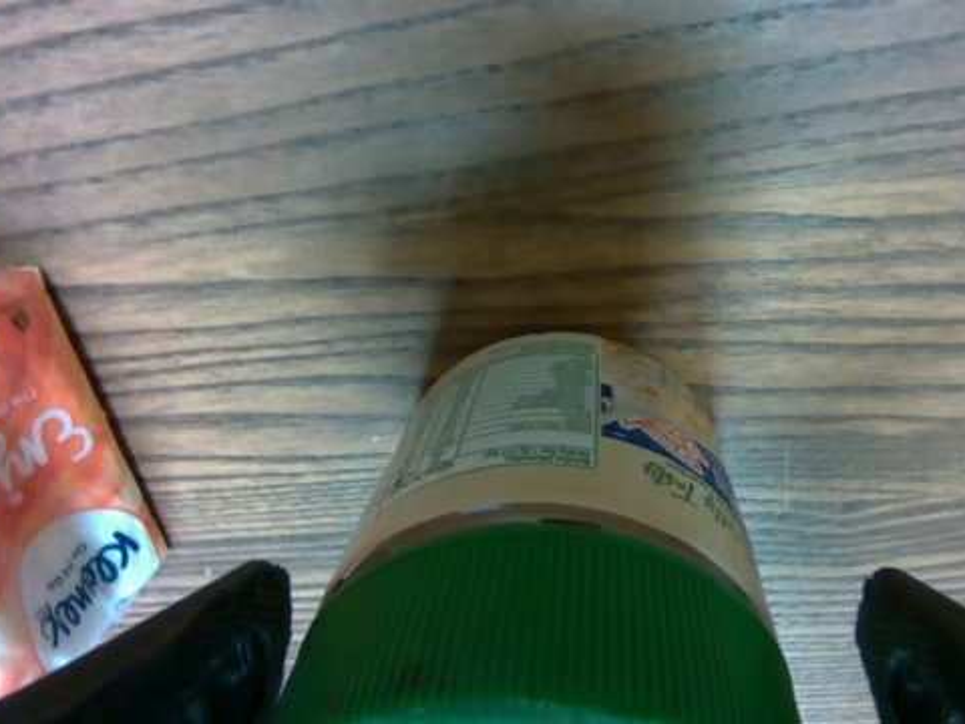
- What left-right and up-down translation of the end effector aligns it with the green-lidded jar seen at <555, 505>, leaving depth alone?
- 3 mm to the left, then 21 mm up
- how far sideways is the orange packet seen at <33, 473> from the tool tip
- 106 mm to the left
- If the gripper moves 50 mm in the direction it points, is it still short of the orange packet seen at <33, 473>, or not? (yes/no)
- no
- I want to know how far the green-lidded jar seen at <555, 505> is from the camera.
- approximately 80 mm
